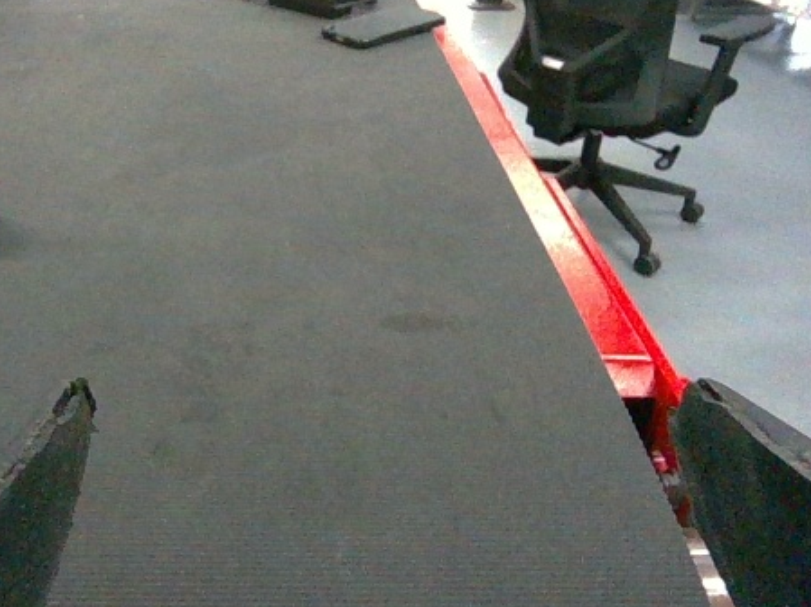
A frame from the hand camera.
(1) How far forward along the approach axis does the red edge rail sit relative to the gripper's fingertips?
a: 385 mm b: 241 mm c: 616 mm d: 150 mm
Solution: b
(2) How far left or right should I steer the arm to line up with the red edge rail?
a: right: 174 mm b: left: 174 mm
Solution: a
